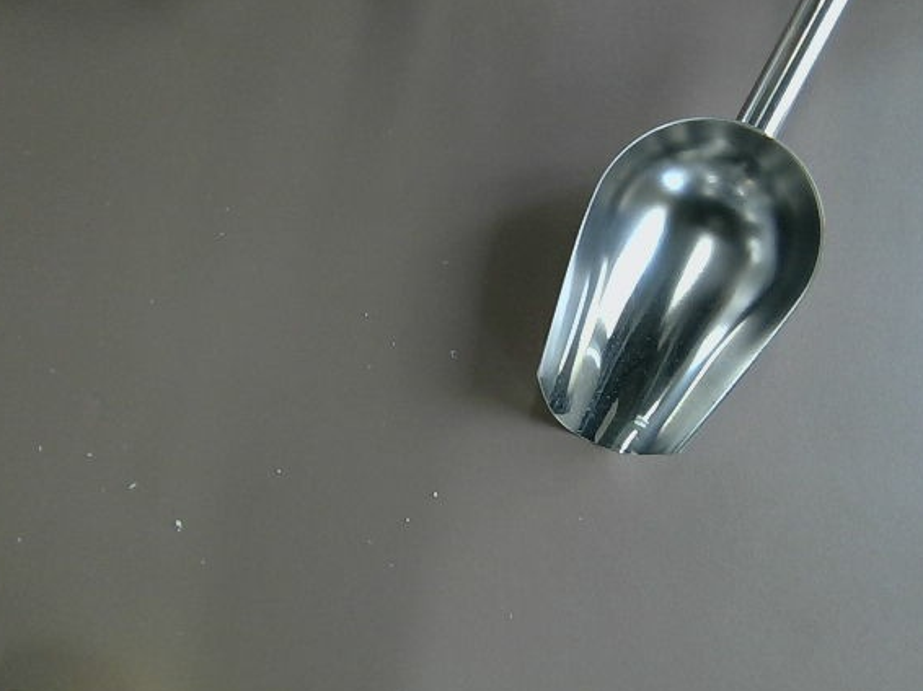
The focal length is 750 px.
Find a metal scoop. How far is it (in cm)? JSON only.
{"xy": [698, 242], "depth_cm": 33.1}
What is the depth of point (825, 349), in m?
0.344
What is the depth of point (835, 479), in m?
0.335
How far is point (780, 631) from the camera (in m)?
0.325
